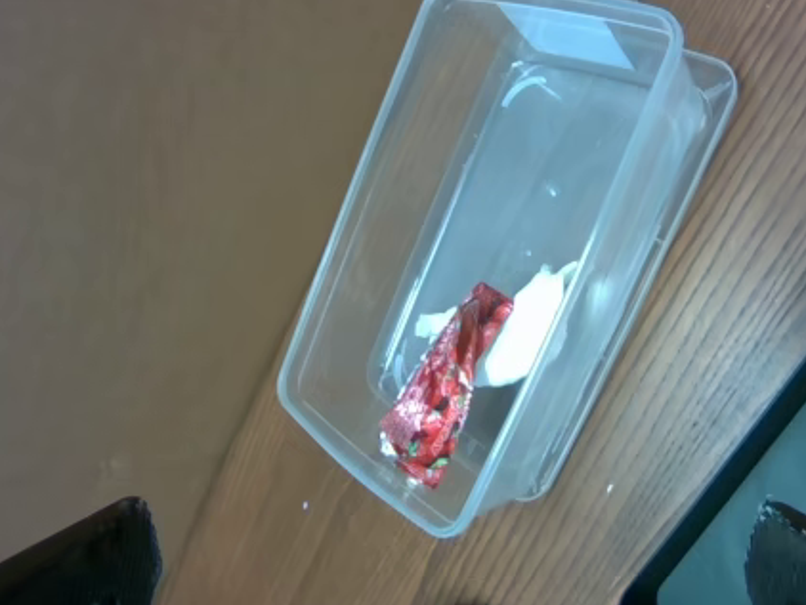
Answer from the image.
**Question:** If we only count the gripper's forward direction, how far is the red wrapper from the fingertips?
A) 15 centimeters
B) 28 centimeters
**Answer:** B

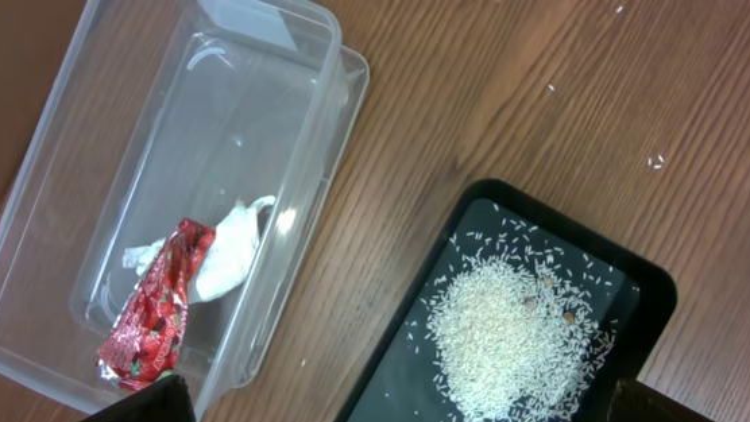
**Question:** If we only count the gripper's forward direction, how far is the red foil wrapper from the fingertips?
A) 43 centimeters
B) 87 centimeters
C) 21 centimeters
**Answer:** C

